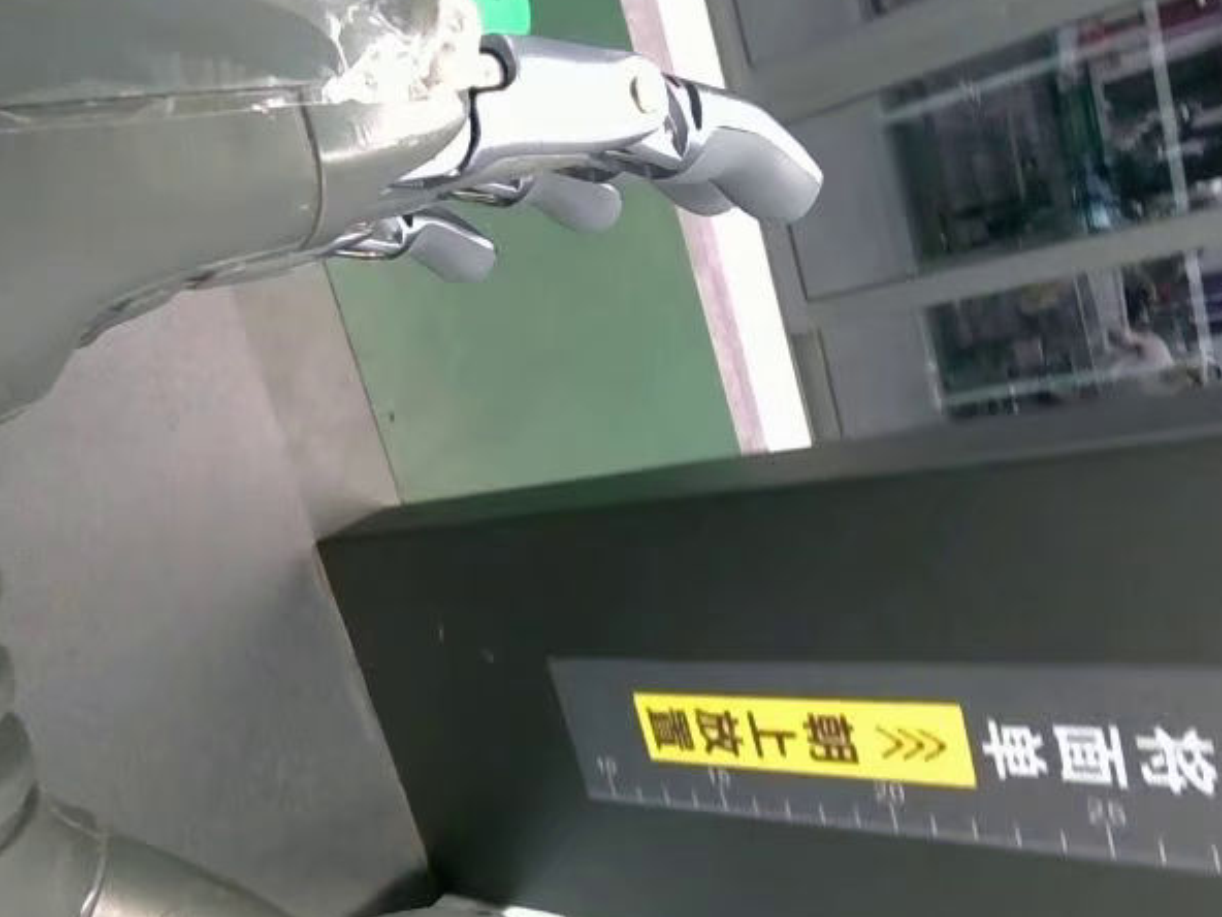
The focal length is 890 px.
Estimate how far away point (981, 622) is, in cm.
20.3
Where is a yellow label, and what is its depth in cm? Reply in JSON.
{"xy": [886, 742], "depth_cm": 22.3}
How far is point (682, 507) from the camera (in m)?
0.239
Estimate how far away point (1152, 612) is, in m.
0.182
